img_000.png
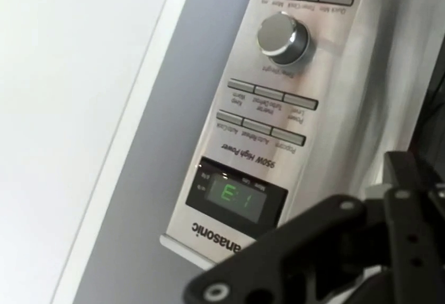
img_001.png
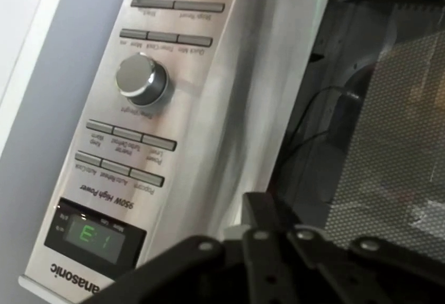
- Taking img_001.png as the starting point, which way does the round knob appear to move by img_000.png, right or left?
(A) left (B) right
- B
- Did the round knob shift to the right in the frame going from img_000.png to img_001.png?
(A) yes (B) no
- B
